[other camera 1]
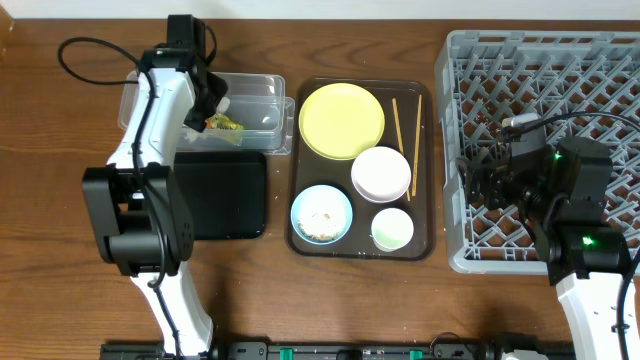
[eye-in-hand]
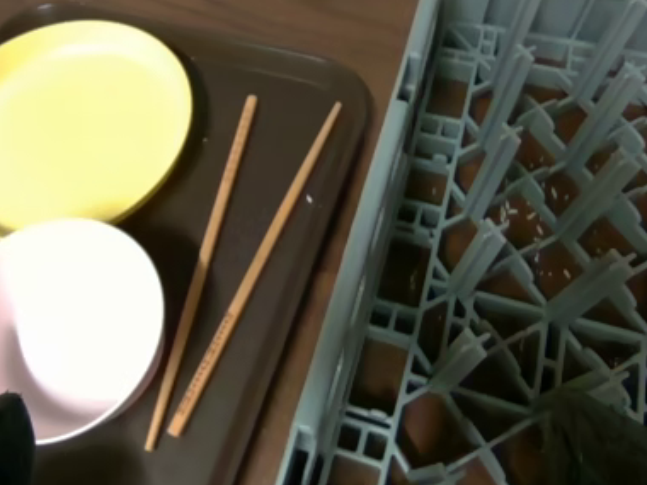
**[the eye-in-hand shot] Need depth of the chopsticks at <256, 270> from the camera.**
333 millimeters.

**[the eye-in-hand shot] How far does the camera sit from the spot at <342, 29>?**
424 millimeters.

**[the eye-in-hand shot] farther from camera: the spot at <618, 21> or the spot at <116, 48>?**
The spot at <116, 48>.

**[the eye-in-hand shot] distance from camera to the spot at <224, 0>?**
439 millimeters.

